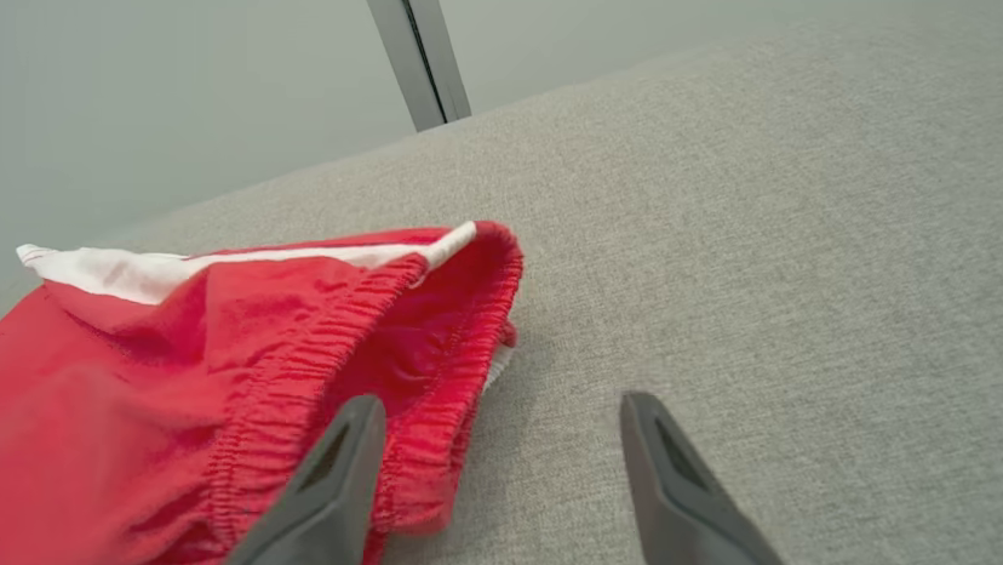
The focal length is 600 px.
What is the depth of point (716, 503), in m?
0.080
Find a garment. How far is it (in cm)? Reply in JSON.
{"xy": [165, 415], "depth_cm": 15.9}
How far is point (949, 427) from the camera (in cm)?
14.7
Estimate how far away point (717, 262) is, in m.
0.209
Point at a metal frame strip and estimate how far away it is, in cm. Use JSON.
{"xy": [407, 27], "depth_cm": 67.2}
